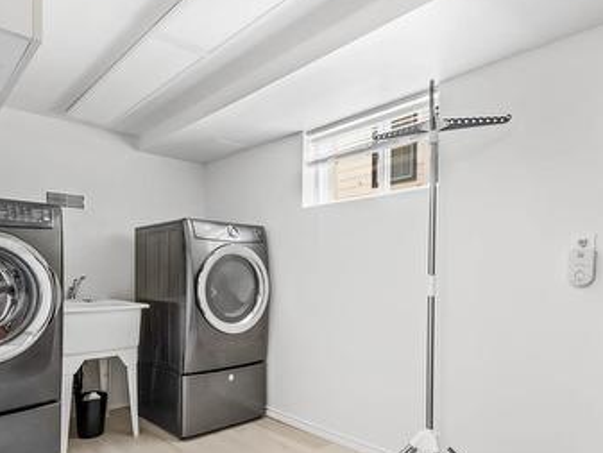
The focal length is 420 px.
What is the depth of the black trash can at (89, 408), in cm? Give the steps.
Edge pixels: (80, 370), (82, 439)
True size ≈ 42.0 cm
Apparent size = √((82 - 80)² + (439 - 370)²) = 69 px
Distance from the camera = focal length × true size / apparent size = 420 × 42.0 / 69 = 255.7 cm
